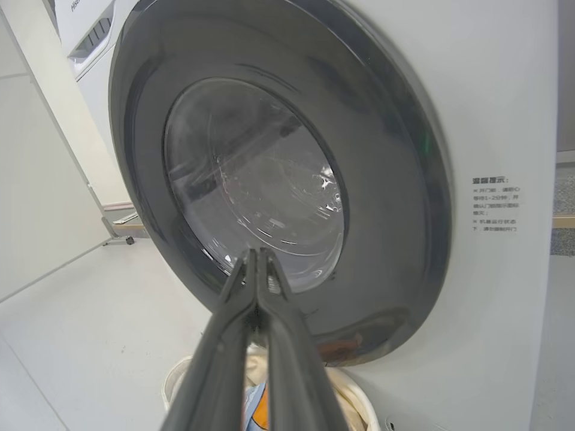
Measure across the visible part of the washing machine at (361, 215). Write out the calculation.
True size ≈ 51.7 cm
Opposite edges: (140, 215), (550, 215)
Apparent size = 550 - 140 = 410 px
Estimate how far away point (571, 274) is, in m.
0.685
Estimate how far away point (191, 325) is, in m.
1.041
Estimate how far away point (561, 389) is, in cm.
48.5
